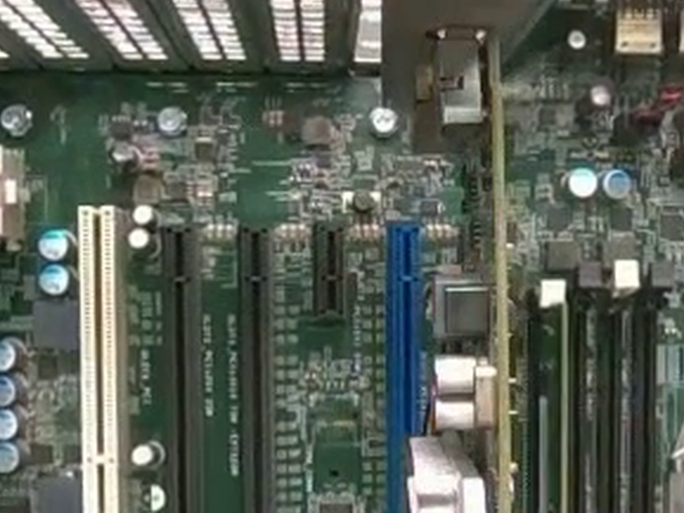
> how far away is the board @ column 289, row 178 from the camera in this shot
0.266 meters
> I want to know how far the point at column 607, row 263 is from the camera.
0.259 meters
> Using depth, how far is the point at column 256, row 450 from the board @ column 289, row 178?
0.077 meters
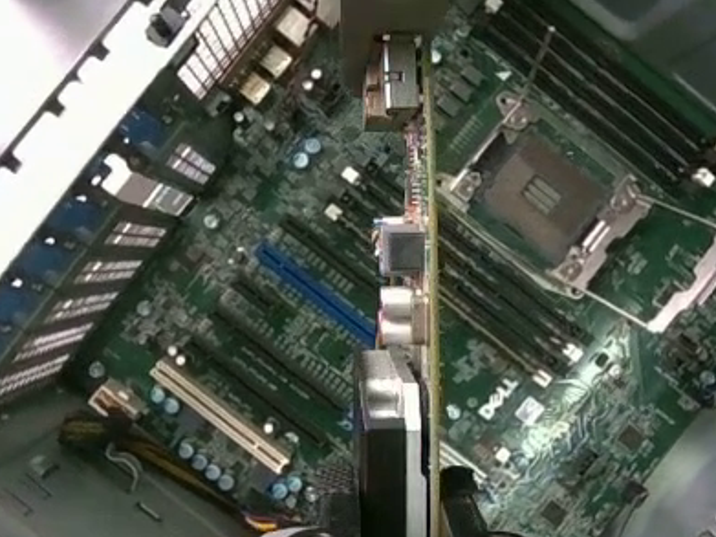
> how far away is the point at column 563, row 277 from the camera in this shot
0.387 meters
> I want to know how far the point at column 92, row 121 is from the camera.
0.236 meters
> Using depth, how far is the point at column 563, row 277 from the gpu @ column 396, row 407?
0.269 meters
